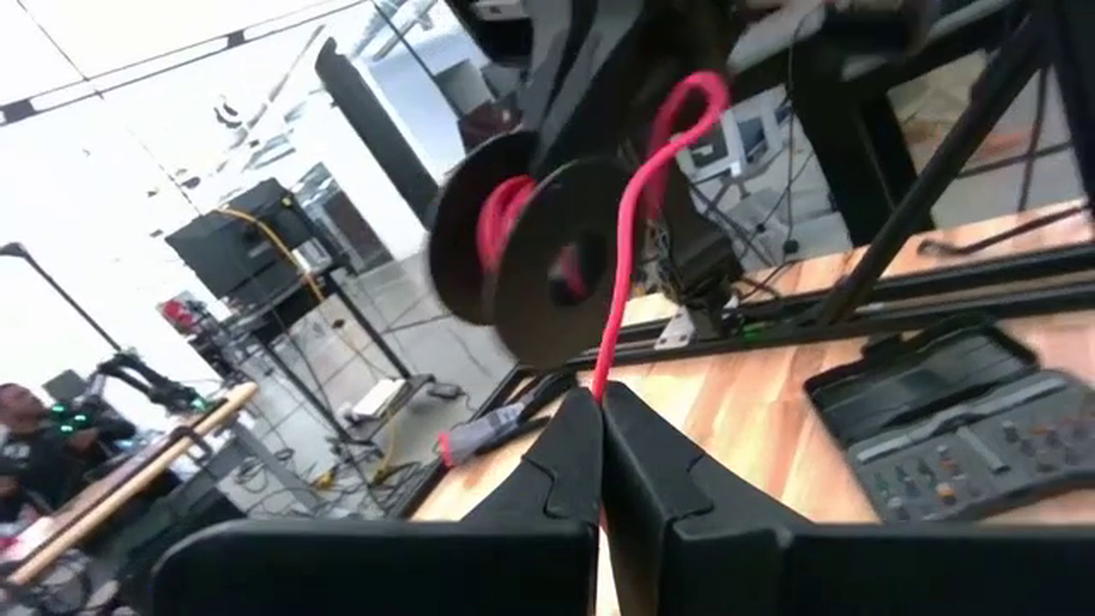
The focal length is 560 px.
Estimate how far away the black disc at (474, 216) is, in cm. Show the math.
True span ≈ 5.4 cm
Opposite edges: (450, 310), (494, 138)
Apparent span = √((494 − 450)² + (310 − 138)²) = 178 px
Distance = focal length × true span / apparent span = 560 × 5.4 / 178 = 17.0 cm
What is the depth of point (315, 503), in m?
2.89
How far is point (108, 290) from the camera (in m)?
3.02
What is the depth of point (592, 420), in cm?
8.6
